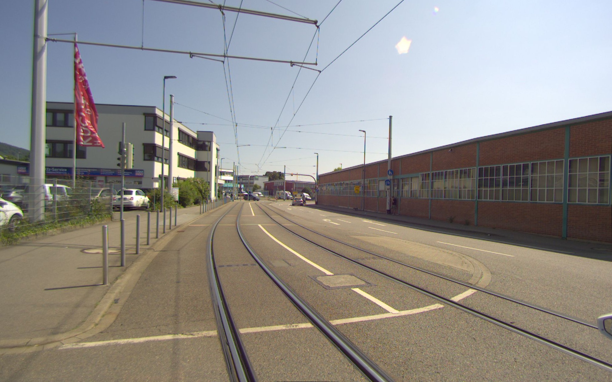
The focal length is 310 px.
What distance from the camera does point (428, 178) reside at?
955 inches

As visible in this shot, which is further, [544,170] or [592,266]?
[544,170]

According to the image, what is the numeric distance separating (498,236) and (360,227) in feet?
20.3

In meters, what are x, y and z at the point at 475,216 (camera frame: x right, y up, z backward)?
(10.29, -1.36, -19.37)

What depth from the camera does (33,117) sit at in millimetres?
8998

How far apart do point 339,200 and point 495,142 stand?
3057 centimetres

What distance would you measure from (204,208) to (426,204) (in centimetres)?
1780

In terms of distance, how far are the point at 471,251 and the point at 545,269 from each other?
6.85ft

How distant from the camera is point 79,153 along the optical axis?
141ft

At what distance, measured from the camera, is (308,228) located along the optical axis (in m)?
14.0

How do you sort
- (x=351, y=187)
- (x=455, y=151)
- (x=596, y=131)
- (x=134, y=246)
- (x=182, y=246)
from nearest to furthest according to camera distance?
(x=134, y=246) → (x=182, y=246) → (x=596, y=131) → (x=455, y=151) → (x=351, y=187)

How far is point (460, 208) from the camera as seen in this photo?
20646mm

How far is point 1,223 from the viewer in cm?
762

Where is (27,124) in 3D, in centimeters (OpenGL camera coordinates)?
(-797, 187, -889)

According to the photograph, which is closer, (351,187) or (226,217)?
(226,217)

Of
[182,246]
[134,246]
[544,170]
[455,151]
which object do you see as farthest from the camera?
[455,151]

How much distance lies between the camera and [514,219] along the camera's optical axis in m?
16.9

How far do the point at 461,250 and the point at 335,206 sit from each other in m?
31.8

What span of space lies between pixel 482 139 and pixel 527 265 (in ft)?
43.9

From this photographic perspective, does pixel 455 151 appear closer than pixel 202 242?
No

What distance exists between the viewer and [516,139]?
16861 mm

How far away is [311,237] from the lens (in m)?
10.9

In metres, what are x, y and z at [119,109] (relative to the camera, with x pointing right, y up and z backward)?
(-22.18, 9.44, -36.91)
